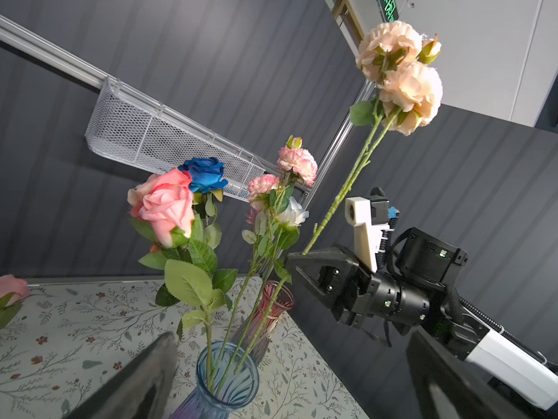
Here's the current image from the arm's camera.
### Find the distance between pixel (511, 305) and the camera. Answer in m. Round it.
0.59 meters

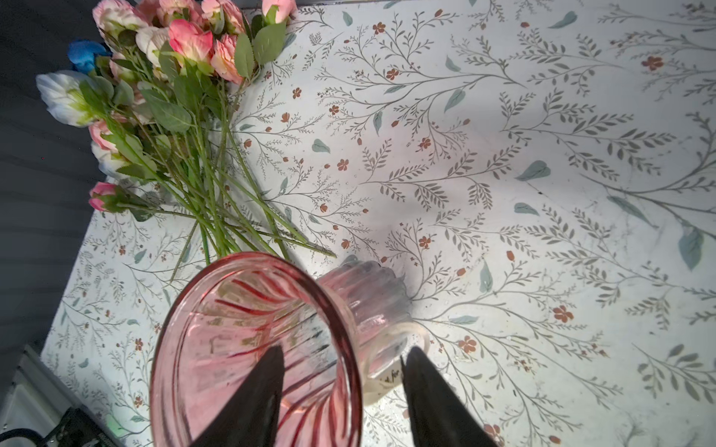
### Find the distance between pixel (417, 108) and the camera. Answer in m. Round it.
0.32 meters

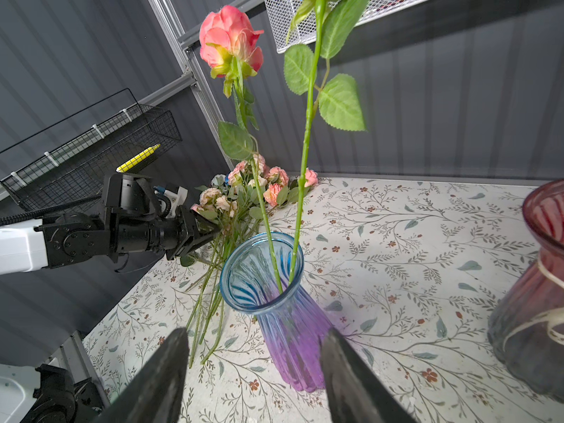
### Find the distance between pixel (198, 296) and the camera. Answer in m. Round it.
0.55 meters

